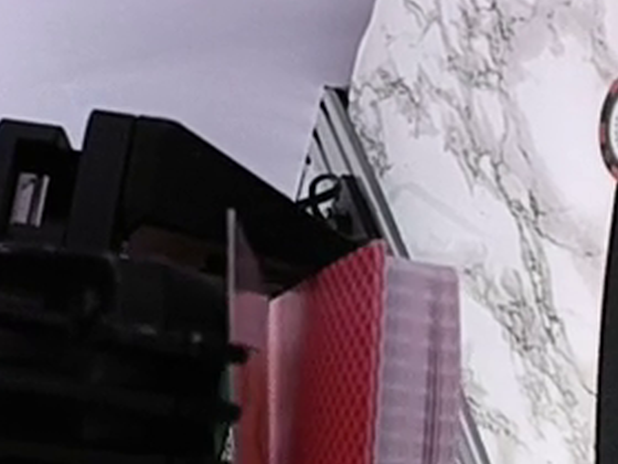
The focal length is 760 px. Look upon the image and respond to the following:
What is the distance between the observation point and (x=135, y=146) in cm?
13.8

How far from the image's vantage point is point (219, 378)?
0.211 feet

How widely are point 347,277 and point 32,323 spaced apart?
0.08 metres

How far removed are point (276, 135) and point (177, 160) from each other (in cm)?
57.5

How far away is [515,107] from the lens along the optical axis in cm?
35.6

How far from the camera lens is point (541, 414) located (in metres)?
0.31

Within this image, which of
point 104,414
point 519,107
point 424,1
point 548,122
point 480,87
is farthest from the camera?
point 424,1

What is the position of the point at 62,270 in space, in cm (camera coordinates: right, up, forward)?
(-2.2, -0.3, 6.6)

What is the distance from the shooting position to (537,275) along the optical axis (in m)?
0.33

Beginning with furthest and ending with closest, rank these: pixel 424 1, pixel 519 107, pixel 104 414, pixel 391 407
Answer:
1. pixel 424 1
2. pixel 519 107
3. pixel 391 407
4. pixel 104 414

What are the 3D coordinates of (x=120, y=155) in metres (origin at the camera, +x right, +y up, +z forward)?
(-0.035, 0.014, 0.138)

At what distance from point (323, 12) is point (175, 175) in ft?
1.71

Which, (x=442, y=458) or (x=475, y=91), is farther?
(x=475, y=91)

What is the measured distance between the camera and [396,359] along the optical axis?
120mm

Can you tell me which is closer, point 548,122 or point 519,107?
point 548,122

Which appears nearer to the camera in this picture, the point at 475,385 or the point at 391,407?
the point at 391,407

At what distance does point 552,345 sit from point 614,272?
5.2 centimetres

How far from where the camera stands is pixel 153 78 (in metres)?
0.65

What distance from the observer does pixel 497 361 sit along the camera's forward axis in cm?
35.3

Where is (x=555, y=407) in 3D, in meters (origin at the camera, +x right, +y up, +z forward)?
(0.103, -0.072, 0.302)

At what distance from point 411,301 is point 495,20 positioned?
29.2 centimetres

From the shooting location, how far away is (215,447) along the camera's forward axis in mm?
64

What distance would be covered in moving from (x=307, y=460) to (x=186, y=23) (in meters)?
0.54
